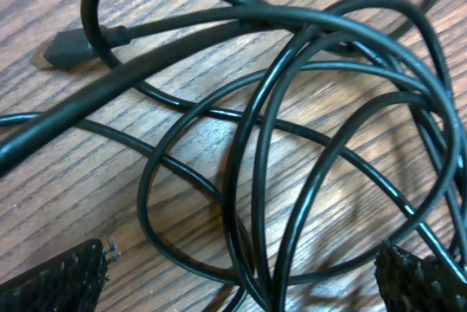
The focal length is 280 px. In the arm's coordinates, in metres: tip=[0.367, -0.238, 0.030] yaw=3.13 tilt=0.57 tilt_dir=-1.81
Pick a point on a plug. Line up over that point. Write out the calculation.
Plug: at (62, 53)
Going straight down, the gripper lands at: (237, 247)
Offset right in the picture ≈ -0.068 m
Offset up in the picture ≈ 0.073 m
Picture right, in the arm's axes = (cos(yaw), sin(yaw)) = (cos(3.13), sin(3.13)) = (-1.000, 0.012)
Picture up, in the arm's axes = (-sin(yaw), cos(yaw)) = (-0.012, -1.000)
Move = offset right × picture right + offset up × picture up = -0.068 × (-1.000, 0.012) + 0.073 × (-0.012, -1.000) = (0.067, -0.074) m
Target = tip + move = (0.367, -0.238) + (0.067, -0.074) = (0.434, -0.312) m
Distance to move = √(0.067² + (-0.074)²) = 0.100 m
Lined up before moving (within 0.02 m)? 0.100 ≥ 0.02, so no
